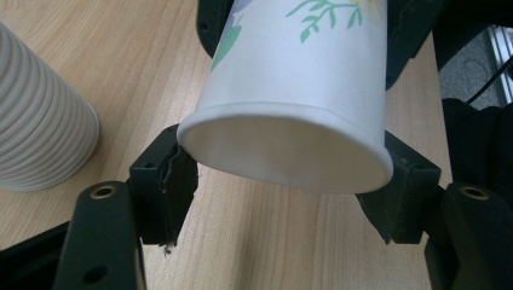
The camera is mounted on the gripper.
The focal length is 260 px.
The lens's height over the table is 16.7 cm.
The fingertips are 6.4 cm off the table.
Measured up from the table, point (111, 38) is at 0.0 cm.
